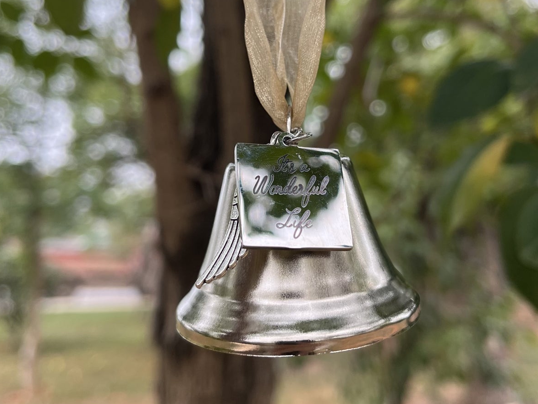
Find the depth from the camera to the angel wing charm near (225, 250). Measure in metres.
approximately 0.219 metres

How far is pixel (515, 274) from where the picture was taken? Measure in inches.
approximately 12.7 inches

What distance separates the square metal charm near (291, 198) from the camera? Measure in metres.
approximately 0.206 metres

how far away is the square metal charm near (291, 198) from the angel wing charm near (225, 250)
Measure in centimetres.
approximately 2.6 centimetres

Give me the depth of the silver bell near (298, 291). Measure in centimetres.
approximately 20.8 centimetres

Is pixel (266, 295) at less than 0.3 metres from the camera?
yes

